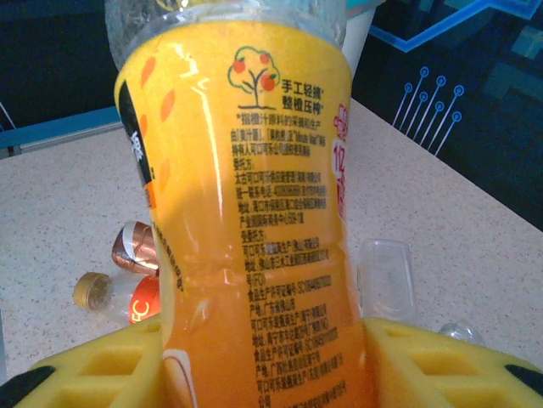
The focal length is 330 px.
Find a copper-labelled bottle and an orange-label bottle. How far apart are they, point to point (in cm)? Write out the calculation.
Copper-labelled bottle: at (134, 250), depth ≈ 37.3 cm
Orange-label bottle: at (234, 121), depth ≈ 6.2 cm
Gap in the image plane ≈ 16.2 cm
Depth gap = 37.3 - 6.2 = 31.1 cm
Straight-line distance = √(gap in the image plane² + depth gap²) = √(16.2² + 31.1²) = 35.1 cm
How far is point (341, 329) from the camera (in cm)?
7.0
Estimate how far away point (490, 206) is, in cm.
54.6
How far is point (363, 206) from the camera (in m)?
0.526
